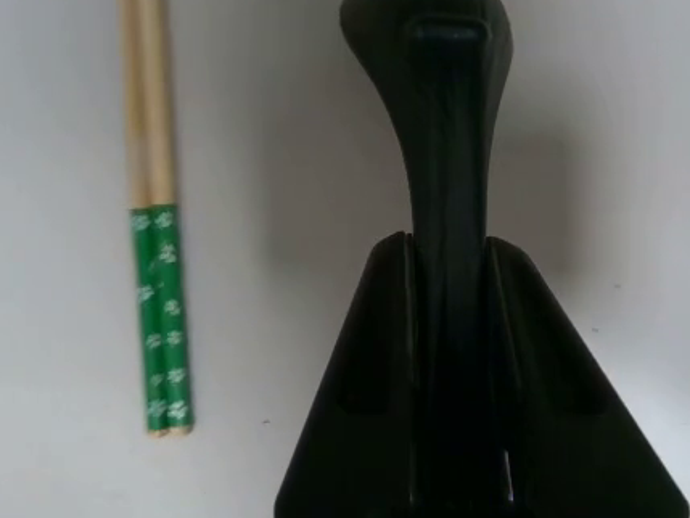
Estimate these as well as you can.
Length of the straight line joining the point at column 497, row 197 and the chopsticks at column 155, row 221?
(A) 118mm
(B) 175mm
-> A
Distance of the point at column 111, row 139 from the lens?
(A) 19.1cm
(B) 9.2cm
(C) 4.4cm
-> A
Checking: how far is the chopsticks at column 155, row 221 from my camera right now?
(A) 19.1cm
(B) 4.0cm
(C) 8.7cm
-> A
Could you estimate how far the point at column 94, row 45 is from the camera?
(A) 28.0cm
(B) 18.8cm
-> B
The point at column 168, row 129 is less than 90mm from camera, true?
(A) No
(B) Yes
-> A
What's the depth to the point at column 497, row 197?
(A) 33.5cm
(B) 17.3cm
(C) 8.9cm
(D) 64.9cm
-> B
